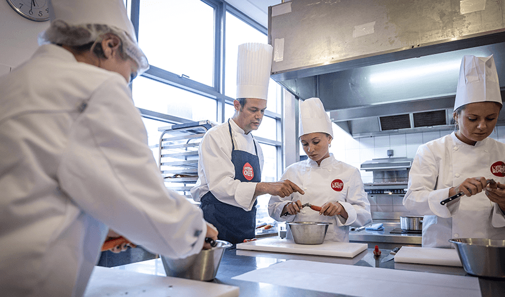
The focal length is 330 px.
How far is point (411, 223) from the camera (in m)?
2.873
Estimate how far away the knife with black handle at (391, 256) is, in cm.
147.0
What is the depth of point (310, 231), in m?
1.697
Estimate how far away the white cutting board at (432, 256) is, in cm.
134.3
